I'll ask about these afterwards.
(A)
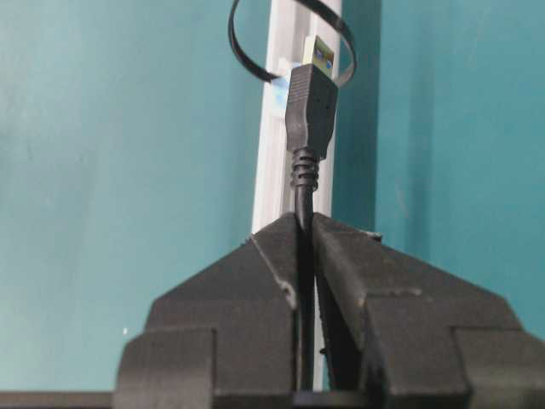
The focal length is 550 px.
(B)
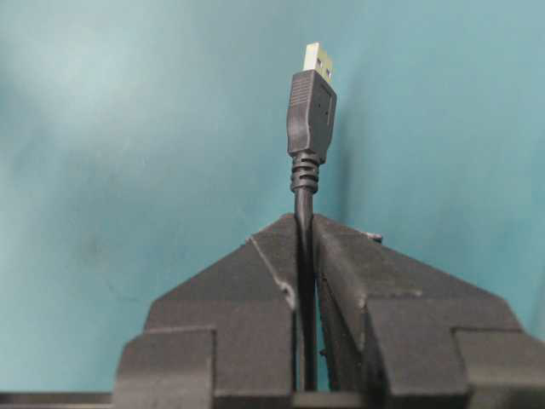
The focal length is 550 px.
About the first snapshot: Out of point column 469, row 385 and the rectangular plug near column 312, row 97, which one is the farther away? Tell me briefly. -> The farther one is the rectangular plug near column 312, row 97.
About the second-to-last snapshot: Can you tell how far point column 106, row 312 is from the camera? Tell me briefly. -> Somewhere near 226 millimetres.
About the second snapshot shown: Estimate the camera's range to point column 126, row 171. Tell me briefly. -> Maybe 184 millimetres.
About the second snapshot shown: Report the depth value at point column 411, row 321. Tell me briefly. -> Roughly 74 millimetres from the viewpoint.
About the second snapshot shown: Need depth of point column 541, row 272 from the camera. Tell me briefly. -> Roughly 188 millimetres from the viewpoint.
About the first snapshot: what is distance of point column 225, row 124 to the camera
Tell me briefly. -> Its depth is about 248 millimetres.
